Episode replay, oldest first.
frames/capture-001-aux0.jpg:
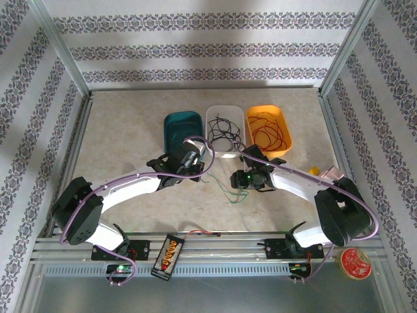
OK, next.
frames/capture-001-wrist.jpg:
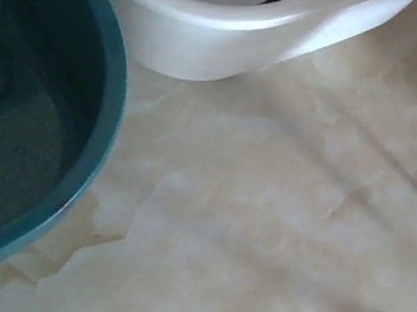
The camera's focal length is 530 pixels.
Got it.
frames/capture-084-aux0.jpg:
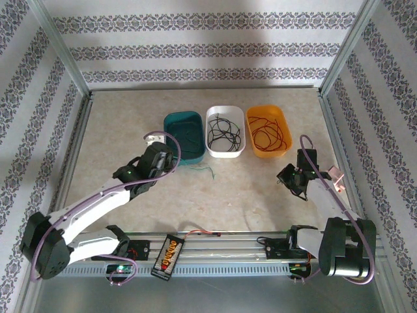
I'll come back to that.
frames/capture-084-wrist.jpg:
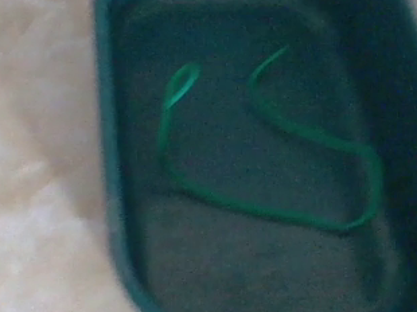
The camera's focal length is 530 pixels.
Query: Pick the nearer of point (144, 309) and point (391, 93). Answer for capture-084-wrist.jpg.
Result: point (144, 309)
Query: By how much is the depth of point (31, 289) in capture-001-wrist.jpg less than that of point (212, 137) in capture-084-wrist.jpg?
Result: 0.12 m
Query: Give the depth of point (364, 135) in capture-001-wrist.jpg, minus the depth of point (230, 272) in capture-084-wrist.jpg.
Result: -0.04 m
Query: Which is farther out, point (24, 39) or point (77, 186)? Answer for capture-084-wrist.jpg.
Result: point (24, 39)
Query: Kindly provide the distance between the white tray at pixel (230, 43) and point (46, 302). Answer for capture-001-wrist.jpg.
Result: around 0.11 m
